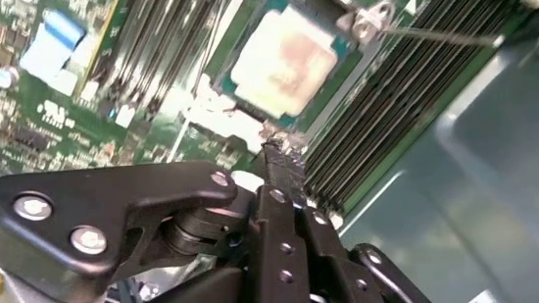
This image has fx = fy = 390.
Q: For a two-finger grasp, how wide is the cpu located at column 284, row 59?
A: Around 4.3cm, I'd say.
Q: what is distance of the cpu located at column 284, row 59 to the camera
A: That's 19.2cm.
